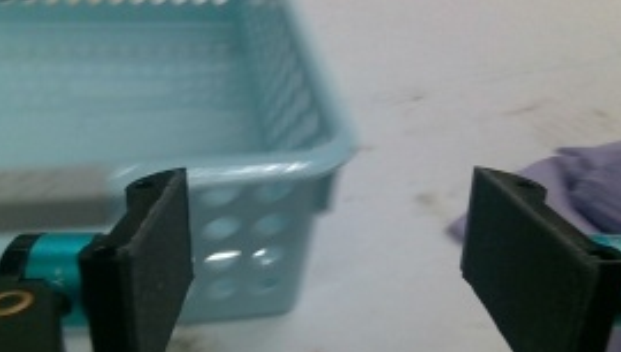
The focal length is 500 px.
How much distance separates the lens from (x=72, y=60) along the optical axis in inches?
13.22

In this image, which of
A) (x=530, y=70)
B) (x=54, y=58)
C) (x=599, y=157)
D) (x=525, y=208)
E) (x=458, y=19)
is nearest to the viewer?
(x=525, y=208)

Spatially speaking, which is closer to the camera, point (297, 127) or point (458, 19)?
point (297, 127)

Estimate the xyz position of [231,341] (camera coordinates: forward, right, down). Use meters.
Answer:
(0.183, -0.030, 0.062)

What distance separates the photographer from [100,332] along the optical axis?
2.86 inches

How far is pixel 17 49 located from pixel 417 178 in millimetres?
286

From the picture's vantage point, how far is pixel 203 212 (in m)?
0.154

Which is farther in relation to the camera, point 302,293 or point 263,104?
point 263,104

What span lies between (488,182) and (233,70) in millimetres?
272

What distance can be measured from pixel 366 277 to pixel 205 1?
28.0cm

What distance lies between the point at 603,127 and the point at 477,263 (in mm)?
276

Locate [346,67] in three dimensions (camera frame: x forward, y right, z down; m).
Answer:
(0.363, 0.025, -0.077)

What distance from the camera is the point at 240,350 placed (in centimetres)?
18.0

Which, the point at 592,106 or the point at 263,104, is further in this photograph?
the point at 592,106

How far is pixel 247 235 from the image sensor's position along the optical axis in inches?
6.50

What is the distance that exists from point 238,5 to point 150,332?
35.5cm

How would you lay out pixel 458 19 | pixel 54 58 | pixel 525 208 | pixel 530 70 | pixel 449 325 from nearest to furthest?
1. pixel 525 208
2. pixel 449 325
3. pixel 54 58
4. pixel 530 70
5. pixel 458 19

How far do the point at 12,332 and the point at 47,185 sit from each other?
8.0 cm

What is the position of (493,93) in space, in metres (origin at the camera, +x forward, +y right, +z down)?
(0.354, 0.126, -0.057)

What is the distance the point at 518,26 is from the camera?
17.84 inches

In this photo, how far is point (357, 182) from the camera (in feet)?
0.863

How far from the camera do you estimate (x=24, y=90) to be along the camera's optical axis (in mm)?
302

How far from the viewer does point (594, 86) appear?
376 mm
